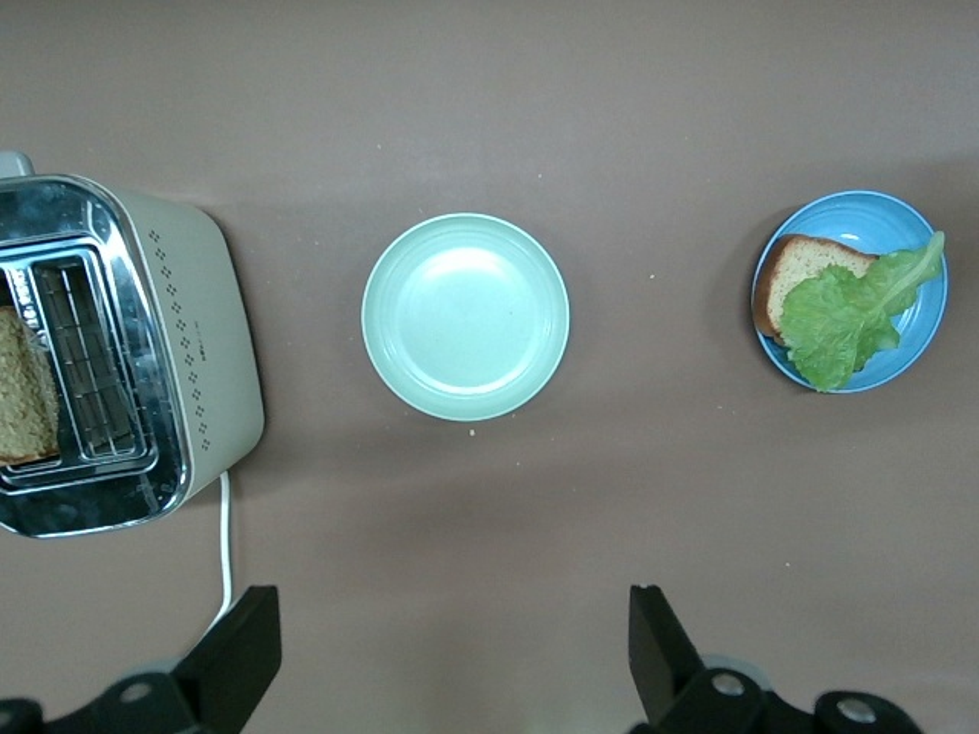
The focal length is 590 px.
**Question:** Cropping away the upper part of the picture bit by bit, which of the toaster near column 120, row 282 or the bread near column 28, row 398 is the last to remain?
**Answer:** the bread

**Question:** Looking from the bottom of the picture upward, is the toaster near column 120, row 282 seen earlier than the bread near column 28, row 398?
**Answer:** no

**Question:** Is the toaster near column 120, row 282 closer to the right or left edge of the photo?
**Answer:** left

